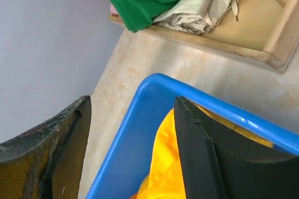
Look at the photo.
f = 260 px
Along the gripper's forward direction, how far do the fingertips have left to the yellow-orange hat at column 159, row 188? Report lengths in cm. About 1.1 cm.
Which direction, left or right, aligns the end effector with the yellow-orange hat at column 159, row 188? Right.
